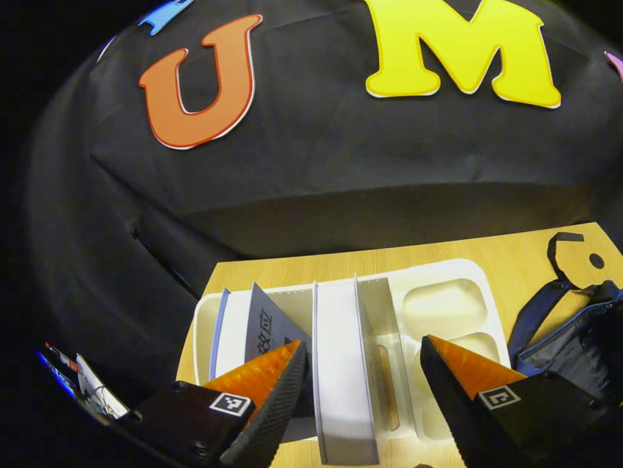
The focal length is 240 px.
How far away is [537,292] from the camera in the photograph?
0.265 meters

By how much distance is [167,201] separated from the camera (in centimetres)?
47.8

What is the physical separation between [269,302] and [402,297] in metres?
0.124

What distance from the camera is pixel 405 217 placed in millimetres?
405

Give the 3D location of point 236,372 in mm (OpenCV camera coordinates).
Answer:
(-44, 80, 99)

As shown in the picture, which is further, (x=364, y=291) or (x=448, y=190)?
(x=448, y=190)

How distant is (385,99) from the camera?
0.280 m

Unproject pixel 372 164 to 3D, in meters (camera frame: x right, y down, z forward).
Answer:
(0.094, -0.127, 0.351)

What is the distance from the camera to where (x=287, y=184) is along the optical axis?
40.5 centimetres

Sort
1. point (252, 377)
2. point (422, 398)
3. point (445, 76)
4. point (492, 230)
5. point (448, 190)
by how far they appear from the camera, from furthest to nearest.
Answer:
1. point (492, 230)
2. point (448, 190)
3. point (445, 76)
4. point (422, 398)
5. point (252, 377)

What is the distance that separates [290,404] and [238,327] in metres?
0.077

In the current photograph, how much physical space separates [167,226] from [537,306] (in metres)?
0.871

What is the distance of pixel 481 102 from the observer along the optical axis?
0.230 meters

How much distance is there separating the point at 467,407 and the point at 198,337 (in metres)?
0.277

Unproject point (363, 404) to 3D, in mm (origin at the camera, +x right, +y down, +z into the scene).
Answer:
(21, 102, 90)

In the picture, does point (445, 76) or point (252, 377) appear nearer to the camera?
point (252, 377)

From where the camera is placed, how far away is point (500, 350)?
134 millimetres

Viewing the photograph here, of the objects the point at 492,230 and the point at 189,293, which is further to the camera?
the point at 189,293

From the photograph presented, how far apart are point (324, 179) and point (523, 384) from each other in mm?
389

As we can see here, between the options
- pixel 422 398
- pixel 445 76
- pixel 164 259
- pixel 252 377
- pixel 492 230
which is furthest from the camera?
pixel 164 259

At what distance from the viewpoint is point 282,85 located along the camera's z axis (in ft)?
0.962

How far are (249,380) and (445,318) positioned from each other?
0.180 meters

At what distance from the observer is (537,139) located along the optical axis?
224mm
